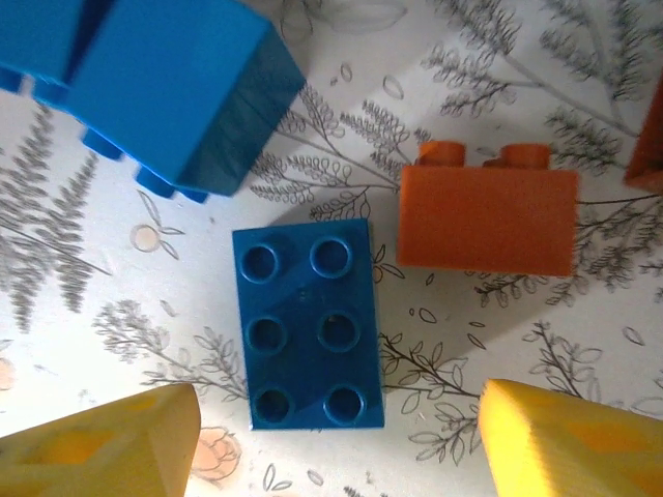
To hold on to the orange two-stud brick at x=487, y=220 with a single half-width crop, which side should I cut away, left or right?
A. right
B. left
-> B
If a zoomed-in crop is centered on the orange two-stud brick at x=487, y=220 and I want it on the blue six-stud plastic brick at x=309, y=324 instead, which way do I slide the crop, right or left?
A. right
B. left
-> B
